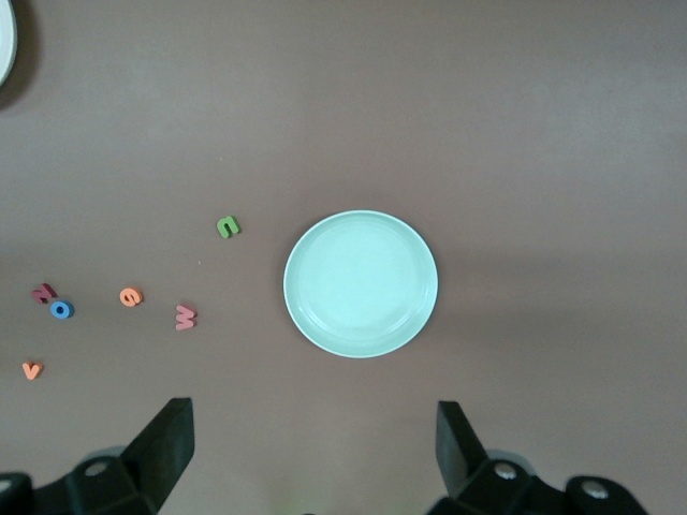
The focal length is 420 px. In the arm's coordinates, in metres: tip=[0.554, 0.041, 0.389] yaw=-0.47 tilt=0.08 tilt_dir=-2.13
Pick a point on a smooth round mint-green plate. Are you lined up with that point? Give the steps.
Smooth round mint-green plate: pixel (361, 281)
Spot straight below the gripper: (337, 246)
Offset right in the image ≈ 0.031 m
Offset up in the image ≈ -0.048 m
Image right, in the arm's axes = (cos(yaw), sin(yaw)) = (cos(-0.47), sin(-0.47)) = (0.892, -0.453)
Image up, in the arm's axes = (-sin(yaw), cos(yaw)) = (0.453, 0.892)
Move = offset right * image right + offset up * image up = 0.031 * (0.892, -0.453) + (-0.048) * (0.453, 0.892) = (0.006, -0.057) m
New position = tip + move = (0.554, 0.041) + (0.006, -0.057) = (0.560, -0.016) m
Distance to move = sqrt(0.006^2 + (-0.057)^2) = 0.057 m
Lined up (within 0.02 m)? 0.057 >= 0.02, so no
